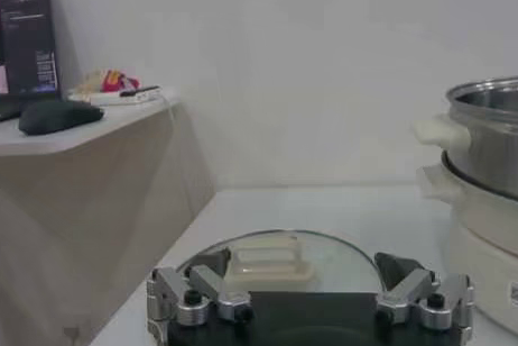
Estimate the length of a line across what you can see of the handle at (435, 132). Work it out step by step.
Real size: about 5.3 cm
Opposite edges: (413, 132), (469, 132)
Apparent size = 469 - 413 = 56 px
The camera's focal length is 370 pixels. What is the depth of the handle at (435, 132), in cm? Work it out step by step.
Depth = focal length * real size / apparent size = 370 * 5.3 / 56 = 35.0 cm
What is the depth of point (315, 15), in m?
0.660
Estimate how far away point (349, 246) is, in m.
0.536
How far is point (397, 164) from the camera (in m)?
0.720
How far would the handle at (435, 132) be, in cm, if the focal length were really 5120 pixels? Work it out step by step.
Depth = focal length * real size / apparent size = 5120 * 5.3 / 56 = 484.6 cm
